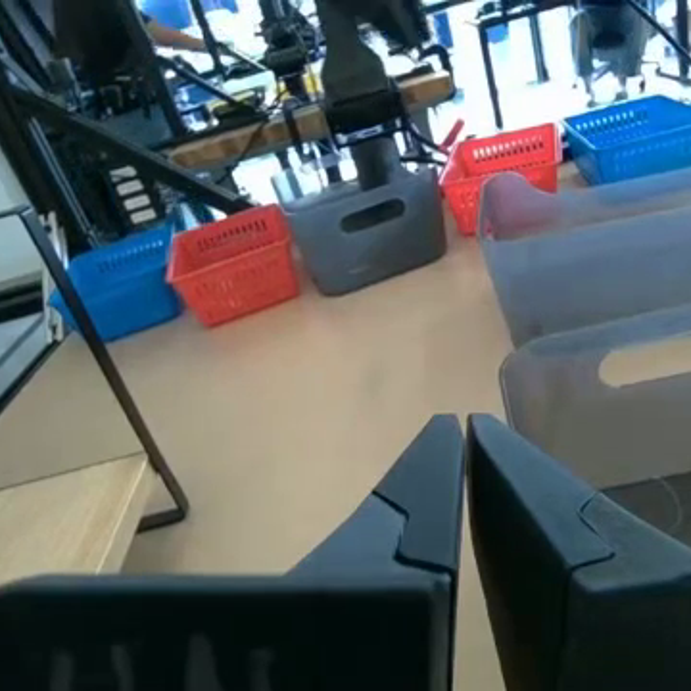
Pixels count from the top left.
### left/right distance from the fingertips to the grey basket @ (617, 250)
10.3 centimeters to the right.

### After a 50 centimeters push forward along its pointing axis, is the end effector still shy of the grey basket @ (617, 250)? Yes or no?
No.

